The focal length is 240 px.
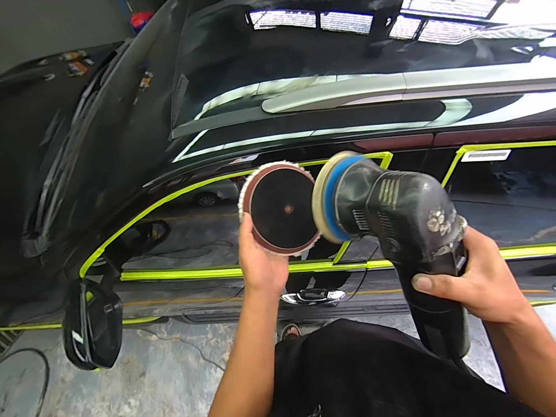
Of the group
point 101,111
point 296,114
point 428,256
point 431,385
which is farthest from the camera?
point 101,111

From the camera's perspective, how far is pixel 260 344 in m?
0.328

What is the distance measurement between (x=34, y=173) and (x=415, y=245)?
4.701 feet

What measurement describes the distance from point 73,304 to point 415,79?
1.070 m

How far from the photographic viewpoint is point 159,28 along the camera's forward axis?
4.235 feet

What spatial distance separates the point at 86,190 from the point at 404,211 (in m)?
1.247

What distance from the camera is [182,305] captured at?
162.7cm

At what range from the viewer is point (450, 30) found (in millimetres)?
1393

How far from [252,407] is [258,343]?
0.245 feet

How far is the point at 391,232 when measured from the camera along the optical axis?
9.73 inches

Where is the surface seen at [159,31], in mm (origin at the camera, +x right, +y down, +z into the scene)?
(-653, -972, 1293)

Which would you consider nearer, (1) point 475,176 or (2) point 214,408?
(2) point 214,408

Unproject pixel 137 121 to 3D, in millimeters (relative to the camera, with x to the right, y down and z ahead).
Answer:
(-816, -507, 1364)

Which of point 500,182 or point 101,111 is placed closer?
point 101,111

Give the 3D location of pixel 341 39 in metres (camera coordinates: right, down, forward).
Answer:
(0.465, -1.239, 1.727)

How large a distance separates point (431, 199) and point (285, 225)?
0.205 meters

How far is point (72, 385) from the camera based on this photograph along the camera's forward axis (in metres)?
1.738

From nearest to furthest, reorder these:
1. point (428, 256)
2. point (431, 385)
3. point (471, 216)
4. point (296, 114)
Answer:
point (428, 256), point (431, 385), point (296, 114), point (471, 216)

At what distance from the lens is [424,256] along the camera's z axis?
9.15 inches

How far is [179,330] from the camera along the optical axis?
1803mm

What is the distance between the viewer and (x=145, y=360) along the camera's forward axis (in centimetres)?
174.4

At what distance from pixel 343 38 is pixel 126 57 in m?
1.440

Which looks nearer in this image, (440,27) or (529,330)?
(529,330)
